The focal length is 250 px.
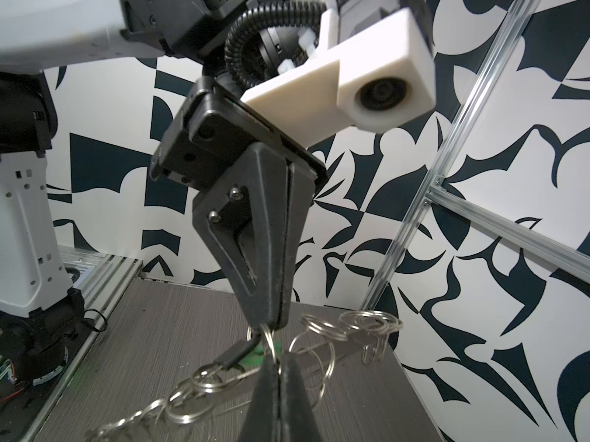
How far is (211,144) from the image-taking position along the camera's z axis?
0.120 meters

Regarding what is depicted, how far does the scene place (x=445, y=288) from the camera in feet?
2.093

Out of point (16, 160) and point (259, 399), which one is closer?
point (259, 399)

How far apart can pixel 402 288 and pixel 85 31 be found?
82.6cm

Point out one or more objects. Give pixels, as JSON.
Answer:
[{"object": "dark key", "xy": [236, 355]}]

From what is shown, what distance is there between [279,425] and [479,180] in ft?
2.353

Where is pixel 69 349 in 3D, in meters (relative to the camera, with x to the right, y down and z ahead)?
(-0.403, 0.215, 0.411)

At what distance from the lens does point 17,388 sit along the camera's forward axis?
0.337 metres

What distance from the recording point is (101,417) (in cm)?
35.5

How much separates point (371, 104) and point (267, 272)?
0.083 metres

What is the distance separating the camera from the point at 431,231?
711 millimetres

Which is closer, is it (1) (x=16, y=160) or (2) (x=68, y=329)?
(1) (x=16, y=160)

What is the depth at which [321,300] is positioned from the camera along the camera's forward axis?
0.849 metres

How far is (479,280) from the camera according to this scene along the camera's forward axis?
1.862ft

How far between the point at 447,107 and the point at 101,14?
2.395ft

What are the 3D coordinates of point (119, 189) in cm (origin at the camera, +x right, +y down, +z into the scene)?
(-44.1, -7.5, 59.1)

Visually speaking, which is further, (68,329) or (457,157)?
(457,157)

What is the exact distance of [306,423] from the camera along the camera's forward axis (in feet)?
0.204
